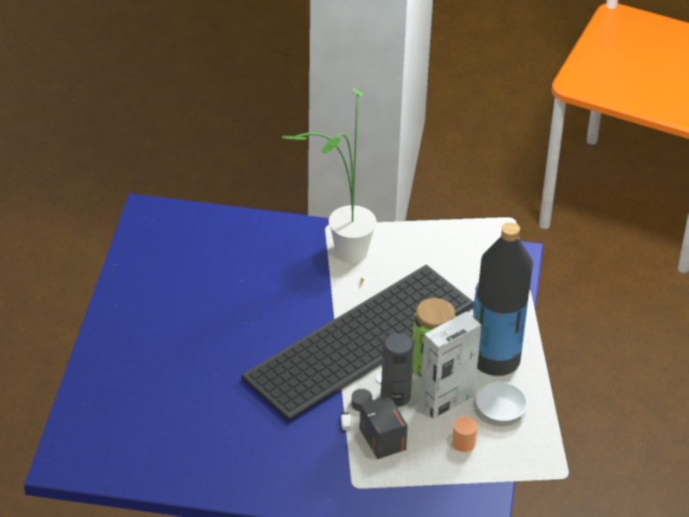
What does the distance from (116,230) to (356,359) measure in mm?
559

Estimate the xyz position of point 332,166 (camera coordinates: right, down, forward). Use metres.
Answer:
(-0.030, -0.220, 4.549)

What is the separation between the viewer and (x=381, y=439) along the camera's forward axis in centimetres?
311.7

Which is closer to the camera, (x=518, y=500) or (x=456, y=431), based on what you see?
(x=456, y=431)

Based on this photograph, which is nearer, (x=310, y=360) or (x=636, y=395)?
(x=310, y=360)

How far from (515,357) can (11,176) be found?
7.183ft

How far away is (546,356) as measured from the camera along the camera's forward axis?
463.5 cm

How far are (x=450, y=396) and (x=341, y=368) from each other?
0.202 m

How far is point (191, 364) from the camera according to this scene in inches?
129.81

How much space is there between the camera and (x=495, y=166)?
5.142 m

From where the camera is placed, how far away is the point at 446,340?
3107mm

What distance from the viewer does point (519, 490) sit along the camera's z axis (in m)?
4.328

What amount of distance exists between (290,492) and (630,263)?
1.999 meters

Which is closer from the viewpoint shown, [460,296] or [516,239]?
[516,239]

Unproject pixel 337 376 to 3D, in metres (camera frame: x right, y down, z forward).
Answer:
(-0.013, 0.204, 3.265)

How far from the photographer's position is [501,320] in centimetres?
319.6

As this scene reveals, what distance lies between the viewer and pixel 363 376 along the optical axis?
3285 mm
